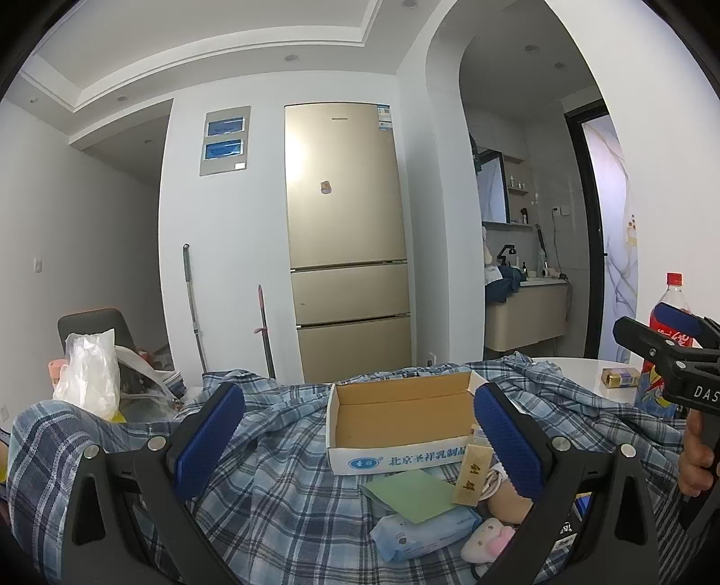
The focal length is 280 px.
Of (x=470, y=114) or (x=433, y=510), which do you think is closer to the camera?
(x=433, y=510)

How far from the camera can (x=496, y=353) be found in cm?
182.5

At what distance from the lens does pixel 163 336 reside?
302.0 centimetres

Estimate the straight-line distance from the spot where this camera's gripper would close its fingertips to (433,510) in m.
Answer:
0.154

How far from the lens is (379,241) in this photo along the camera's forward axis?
47.93 inches

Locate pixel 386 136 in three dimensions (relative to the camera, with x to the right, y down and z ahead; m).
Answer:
(0.126, -0.810, 1.161)

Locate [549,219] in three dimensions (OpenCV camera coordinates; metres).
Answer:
(1.577, -0.698, 1.837)

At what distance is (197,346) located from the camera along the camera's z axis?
1.578 m

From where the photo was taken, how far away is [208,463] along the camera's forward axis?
0.066 meters

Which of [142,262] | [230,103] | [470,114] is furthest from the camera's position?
[142,262]

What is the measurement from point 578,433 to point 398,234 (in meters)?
1.099

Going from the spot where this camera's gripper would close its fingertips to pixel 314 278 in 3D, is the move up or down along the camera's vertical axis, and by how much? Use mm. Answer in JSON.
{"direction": "up", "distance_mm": 144}

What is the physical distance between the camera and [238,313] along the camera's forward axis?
1616 millimetres

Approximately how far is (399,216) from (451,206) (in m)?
0.347

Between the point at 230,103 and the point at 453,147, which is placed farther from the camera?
the point at 230,103

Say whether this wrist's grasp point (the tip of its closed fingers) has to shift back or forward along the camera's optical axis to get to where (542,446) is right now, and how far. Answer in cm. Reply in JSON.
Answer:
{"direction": "back", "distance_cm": 7.0}

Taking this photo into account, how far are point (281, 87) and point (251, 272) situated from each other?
136.6 centimetres

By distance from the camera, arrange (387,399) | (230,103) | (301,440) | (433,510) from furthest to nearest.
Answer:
1. (230,103)
2. (387,399)
3. (301,440)
4. (433,510)

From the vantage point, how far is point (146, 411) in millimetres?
324

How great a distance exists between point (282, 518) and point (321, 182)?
3.949 feet

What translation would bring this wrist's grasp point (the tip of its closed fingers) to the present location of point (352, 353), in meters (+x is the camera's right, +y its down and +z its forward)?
(-0.037, 0.192, 1.124)

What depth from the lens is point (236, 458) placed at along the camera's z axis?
10.78 inches

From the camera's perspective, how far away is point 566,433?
258 mm

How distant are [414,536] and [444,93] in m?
1.875

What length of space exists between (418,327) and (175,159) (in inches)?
81.24

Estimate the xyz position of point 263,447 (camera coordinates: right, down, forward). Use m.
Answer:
(-0.120, 0.178, 0.294)

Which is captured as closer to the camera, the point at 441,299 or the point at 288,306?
the point at 441,299
